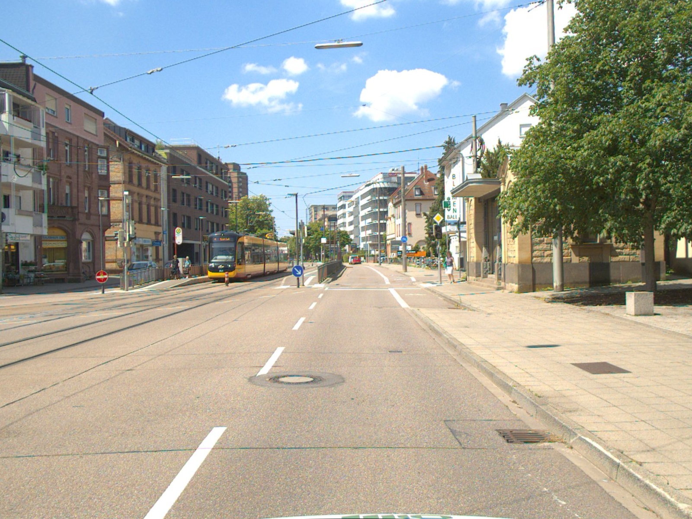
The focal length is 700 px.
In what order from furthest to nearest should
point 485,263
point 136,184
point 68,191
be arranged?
point 136,184 → point 68,191 → point 485,263

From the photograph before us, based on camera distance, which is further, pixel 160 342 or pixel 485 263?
pixel 485 263

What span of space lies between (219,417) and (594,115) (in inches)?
613

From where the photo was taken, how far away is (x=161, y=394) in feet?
26.7

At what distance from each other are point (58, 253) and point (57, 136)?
28.9 ft

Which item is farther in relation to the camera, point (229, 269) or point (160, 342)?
point (229, 269)

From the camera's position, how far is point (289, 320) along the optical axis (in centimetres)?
1755

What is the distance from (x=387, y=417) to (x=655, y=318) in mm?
10107

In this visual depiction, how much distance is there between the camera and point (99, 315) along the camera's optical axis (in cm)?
2162

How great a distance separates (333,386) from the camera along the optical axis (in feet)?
28.1

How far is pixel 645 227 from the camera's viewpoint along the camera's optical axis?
18.0m

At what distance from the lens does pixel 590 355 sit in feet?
33.2

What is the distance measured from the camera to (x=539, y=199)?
19.0 metres

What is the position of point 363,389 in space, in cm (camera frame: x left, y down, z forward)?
(-20, 148, 833)

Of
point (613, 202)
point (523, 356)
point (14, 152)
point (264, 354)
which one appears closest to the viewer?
point (523, 356)

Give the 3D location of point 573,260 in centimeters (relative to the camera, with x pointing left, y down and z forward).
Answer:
(-851, 3, 2595)

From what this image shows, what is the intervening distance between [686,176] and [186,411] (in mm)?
14019

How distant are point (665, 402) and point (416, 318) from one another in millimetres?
11021

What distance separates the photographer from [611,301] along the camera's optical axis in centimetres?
1977

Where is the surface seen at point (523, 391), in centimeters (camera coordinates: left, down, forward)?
(-196, 138, 765)

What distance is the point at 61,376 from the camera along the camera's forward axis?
390 inches

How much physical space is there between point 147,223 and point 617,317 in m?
68.4

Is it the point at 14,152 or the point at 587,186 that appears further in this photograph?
the point at 14,152
